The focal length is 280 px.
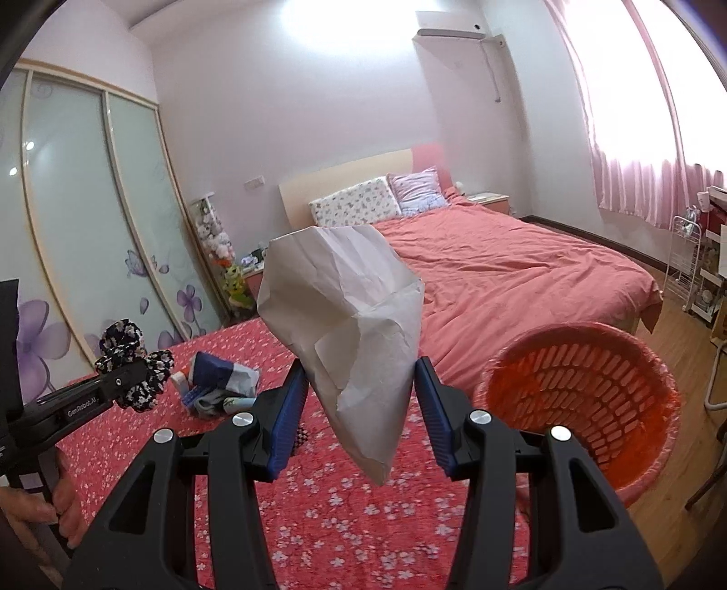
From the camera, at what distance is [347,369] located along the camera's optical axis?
102mm

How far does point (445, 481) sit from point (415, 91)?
8.987ft

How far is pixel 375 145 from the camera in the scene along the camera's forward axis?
215.7cm

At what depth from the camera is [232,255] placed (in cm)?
211.8

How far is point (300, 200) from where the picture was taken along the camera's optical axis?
2.126m

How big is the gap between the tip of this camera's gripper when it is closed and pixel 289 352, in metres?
0.332

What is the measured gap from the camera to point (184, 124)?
1.707 m

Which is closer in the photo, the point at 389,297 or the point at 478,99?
the point at 389,297

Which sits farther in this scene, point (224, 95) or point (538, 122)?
point (538, 122)

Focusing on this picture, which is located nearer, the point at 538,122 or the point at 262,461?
the point at 262,461

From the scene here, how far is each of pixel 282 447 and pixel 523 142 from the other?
11.047ft

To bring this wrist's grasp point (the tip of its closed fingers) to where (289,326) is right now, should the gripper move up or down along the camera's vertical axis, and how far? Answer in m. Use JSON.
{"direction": "up", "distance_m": 0.024}

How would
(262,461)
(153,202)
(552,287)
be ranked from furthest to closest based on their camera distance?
(153,202)
(552,287)
(262,461)

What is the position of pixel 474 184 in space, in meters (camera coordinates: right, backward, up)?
(1.098, -2.464, 1.101)

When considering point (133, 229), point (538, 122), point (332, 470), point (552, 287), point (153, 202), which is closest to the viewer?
point (332, 470)

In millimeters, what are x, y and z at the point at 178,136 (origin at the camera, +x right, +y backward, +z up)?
(-1596, -1738, 1380)

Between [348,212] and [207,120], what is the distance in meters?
1.515

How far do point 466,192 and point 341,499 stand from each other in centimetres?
276.8

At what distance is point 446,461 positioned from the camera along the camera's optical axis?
66 millimetres

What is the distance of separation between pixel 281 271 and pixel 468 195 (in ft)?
8.947

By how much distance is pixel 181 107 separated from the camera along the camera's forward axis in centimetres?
163.4

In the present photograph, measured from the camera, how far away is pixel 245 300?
2.228 m

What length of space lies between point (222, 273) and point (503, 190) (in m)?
2.836

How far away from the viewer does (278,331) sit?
11.3cm

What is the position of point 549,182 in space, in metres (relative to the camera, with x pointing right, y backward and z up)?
(1.920, -2.259, 1.176)

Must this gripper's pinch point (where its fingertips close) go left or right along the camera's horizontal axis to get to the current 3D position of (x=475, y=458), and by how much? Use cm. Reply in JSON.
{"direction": "right", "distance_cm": 2.9}

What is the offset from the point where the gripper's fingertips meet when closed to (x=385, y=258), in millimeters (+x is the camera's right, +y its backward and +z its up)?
(10, -9, 55)
